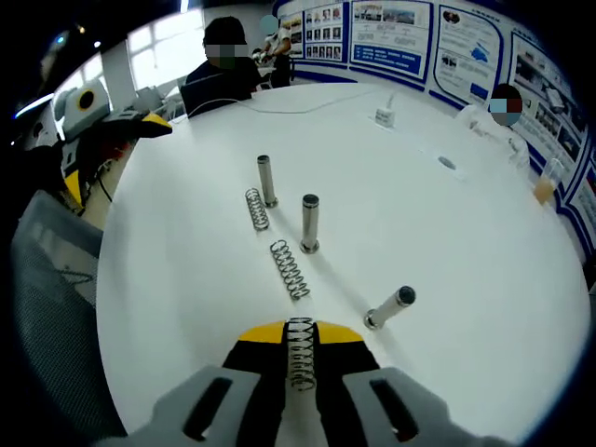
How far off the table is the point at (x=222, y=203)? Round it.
0 inches
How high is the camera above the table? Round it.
6 inches
